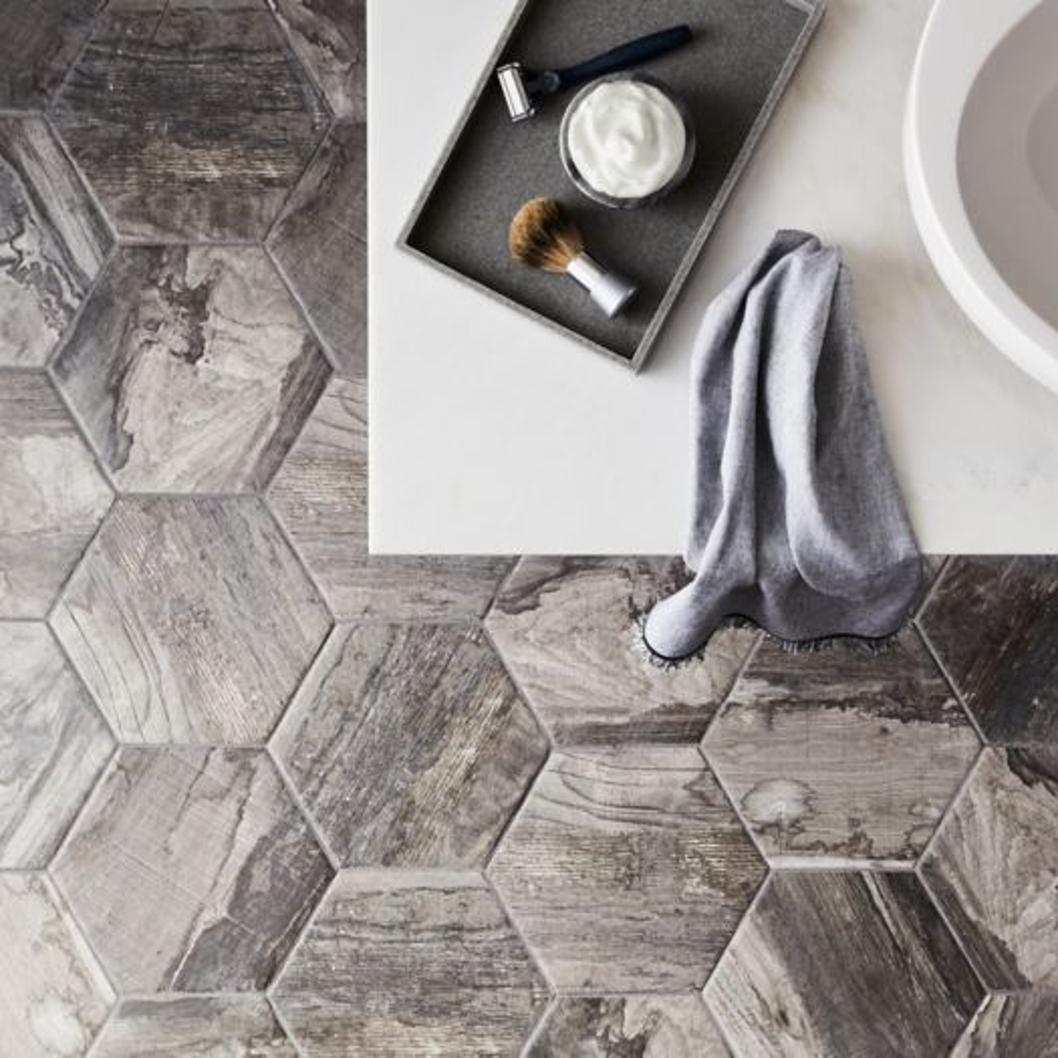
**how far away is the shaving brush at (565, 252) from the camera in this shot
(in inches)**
56.3 inches

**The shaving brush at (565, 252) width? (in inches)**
1.3 inches

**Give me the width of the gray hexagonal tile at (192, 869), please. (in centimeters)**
24.9 centimeters

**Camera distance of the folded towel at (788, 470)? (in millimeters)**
1414 millimeters

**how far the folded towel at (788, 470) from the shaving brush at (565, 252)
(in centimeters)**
20.9 centimeters

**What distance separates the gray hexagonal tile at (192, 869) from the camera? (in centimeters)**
203.4 centimeters

